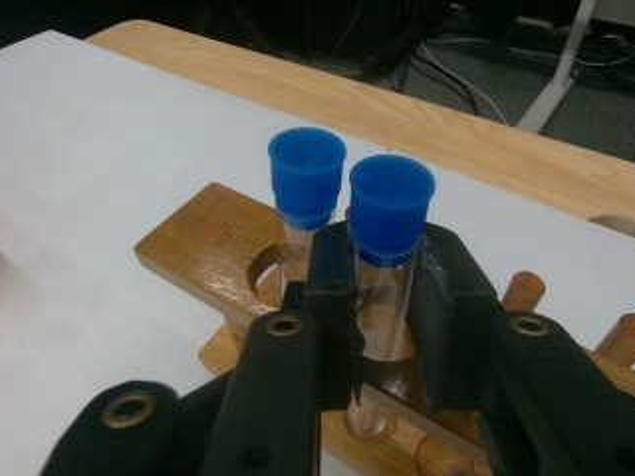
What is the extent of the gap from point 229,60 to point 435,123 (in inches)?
8.75

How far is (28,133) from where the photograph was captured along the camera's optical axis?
332mm

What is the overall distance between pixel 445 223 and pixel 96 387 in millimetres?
191

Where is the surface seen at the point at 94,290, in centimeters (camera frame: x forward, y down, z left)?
(22.9, 2.7, 11.5)

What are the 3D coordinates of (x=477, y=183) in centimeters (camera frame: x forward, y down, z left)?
(26.1, -3.4, -9.9)

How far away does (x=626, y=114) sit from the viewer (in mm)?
1337

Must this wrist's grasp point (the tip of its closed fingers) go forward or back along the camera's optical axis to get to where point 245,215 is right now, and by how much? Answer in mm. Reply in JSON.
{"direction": "forward", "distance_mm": 23}

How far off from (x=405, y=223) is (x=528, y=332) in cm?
2.6

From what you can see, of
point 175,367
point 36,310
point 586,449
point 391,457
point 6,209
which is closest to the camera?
point 586,449

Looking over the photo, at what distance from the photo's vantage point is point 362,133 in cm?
33.8

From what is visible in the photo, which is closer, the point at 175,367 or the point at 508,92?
the point at 175,367

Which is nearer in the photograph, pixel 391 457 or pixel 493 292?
pixel 493 292

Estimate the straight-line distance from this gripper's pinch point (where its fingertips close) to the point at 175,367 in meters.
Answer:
0.126

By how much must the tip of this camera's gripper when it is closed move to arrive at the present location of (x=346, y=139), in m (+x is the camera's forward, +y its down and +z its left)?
(0.187, -0.074, -0.006)

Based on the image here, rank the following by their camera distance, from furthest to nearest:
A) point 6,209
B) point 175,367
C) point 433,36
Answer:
point 433,36
point 6,209
point 175,367

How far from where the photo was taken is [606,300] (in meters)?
0.200

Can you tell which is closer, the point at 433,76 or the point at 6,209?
the point at 6,209

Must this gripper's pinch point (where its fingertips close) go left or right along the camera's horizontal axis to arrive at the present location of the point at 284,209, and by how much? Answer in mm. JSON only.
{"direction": "left", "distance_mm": 20}

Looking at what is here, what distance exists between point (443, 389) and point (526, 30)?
6.869ft

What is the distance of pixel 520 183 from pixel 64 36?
1.495ft

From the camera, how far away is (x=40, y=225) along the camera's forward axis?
0.265 m

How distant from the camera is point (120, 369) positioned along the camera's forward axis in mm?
197

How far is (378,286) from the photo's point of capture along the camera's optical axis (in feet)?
0.256

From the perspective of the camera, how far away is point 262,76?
40.8cm

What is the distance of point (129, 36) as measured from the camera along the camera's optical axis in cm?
48.5

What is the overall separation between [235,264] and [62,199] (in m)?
0.211

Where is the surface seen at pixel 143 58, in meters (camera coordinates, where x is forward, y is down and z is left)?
(0.449, -0.184, 0.177)
